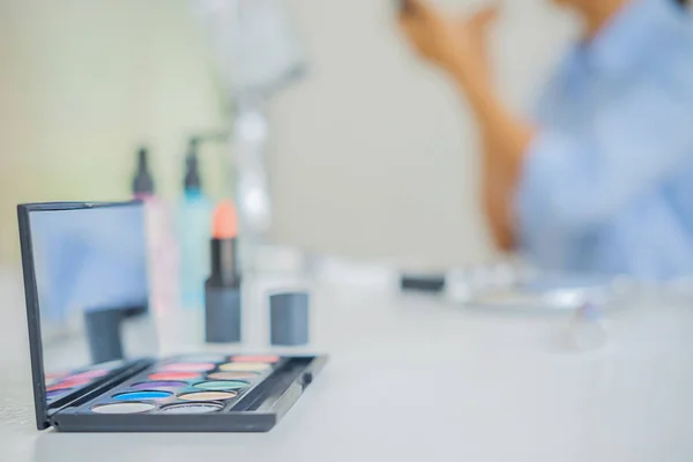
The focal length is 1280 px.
Of the black makeup tube and the eyeshadow pan seen at column 123, row 408, the object with the longer maximum extent is the black makeup tube.
The real-world width of the black makeup tube is close to twenty millimetres.
The black makeup tube appears at a camera distance of seven hundred twenty-three millimetres.
In this image, the depth of the eyeshadow pan seen at column 123, row 408 is roughly five hundred thirty-nine millimetres.
